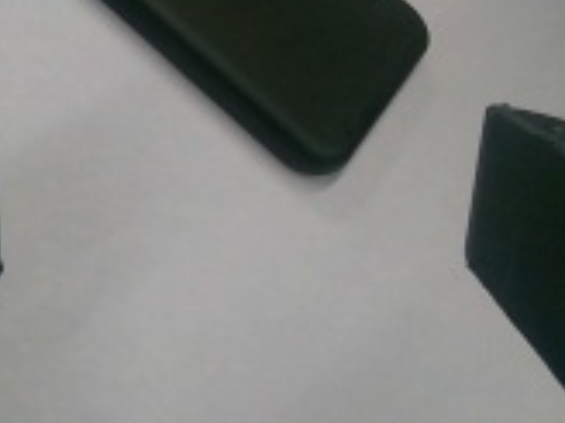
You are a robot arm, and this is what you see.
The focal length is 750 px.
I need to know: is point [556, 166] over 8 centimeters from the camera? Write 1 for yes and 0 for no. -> 1
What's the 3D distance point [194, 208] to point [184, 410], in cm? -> Approx. 4.8 centimeters
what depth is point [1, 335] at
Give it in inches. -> Approx. 5.8 inches
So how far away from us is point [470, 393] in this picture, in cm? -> Approx. 20.2 centimeters
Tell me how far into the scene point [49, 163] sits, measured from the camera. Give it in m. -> Approx. 0.168 meters
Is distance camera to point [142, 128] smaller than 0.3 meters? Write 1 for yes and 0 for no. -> 1
